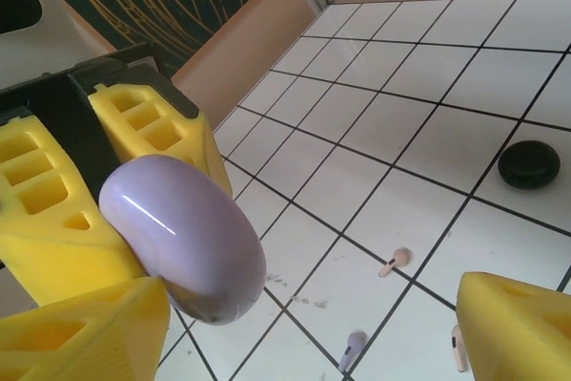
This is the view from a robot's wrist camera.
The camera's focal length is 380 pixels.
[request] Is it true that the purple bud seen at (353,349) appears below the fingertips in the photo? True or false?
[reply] True.
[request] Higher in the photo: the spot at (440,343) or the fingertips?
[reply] The fingertips are higher in the photo.
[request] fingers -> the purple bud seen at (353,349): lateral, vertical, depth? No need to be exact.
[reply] 40mm to the right, 229mm down and 153mm forward in the gripper frame.
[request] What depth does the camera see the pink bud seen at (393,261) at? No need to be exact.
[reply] About 359mm.
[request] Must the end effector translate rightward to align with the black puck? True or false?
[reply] true
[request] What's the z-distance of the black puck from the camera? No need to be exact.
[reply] It's 334mm away.
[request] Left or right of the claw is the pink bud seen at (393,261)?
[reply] I'd say right.
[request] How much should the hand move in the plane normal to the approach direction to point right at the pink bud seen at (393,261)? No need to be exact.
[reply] Aligning the claw with the pink bud seen at (393,261) in the gripper's frame takes 82mm to the right and 178mm down.
